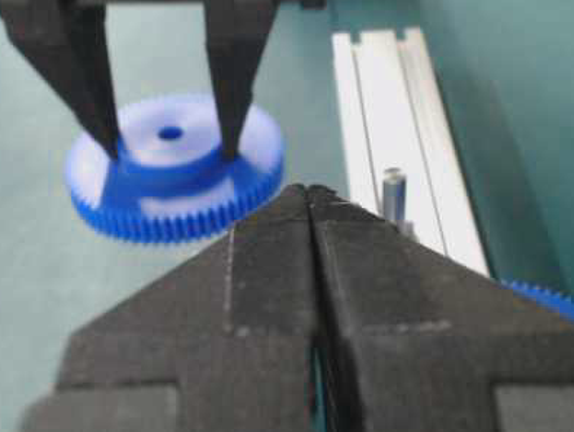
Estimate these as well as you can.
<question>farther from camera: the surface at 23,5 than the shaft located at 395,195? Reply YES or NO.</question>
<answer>NO.</answer>
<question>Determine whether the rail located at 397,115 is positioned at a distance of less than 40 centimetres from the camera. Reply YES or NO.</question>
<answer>NO.</answer>
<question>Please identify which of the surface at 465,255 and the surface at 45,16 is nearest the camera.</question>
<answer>The surface at 45,16.</answer>
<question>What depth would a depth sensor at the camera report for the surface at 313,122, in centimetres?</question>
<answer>Around 70.4 centimetres.</answer>
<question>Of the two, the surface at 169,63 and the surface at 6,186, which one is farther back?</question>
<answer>The surface at 169,63.</answer>
